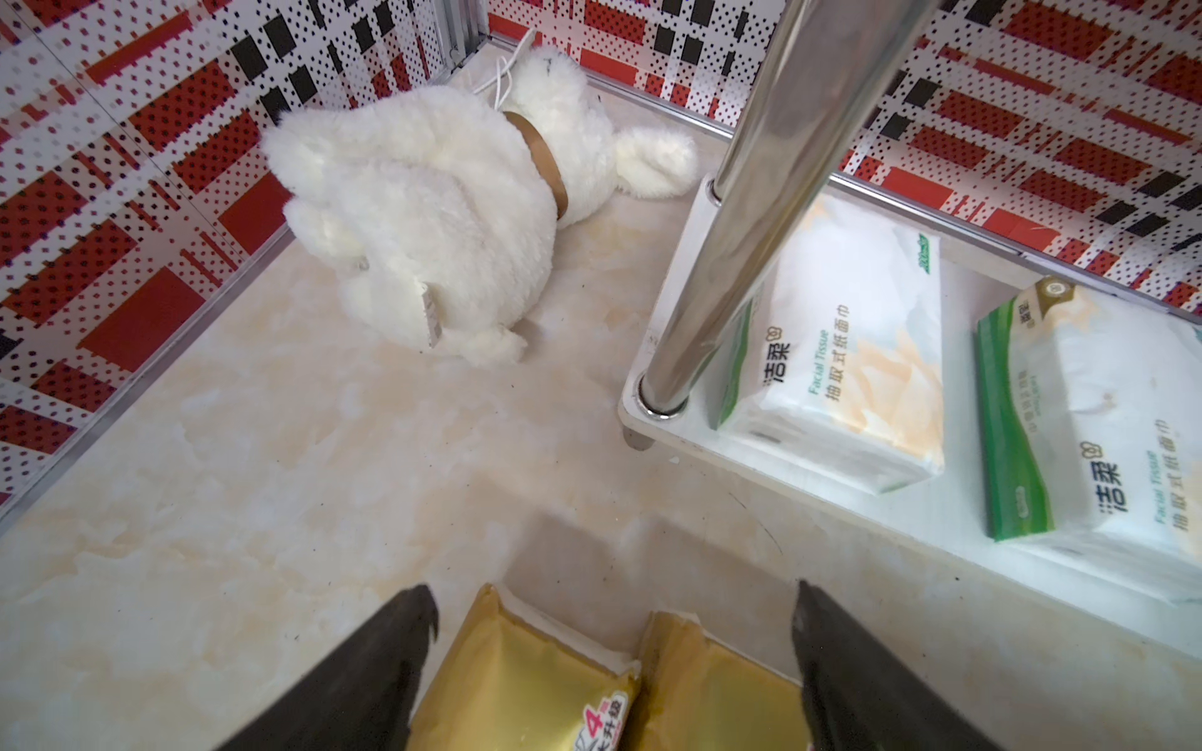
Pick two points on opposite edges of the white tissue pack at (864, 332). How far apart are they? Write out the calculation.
Real size ≈ 13.7 cm
Opposite edges: (810, 468), (907, 226)
Size in pixels = sqrt((907 - 810)^2 + (468 - 226)^2) = 261 px
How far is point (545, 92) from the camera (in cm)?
27.8
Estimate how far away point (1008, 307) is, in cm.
26.0
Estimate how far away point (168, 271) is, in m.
0.307
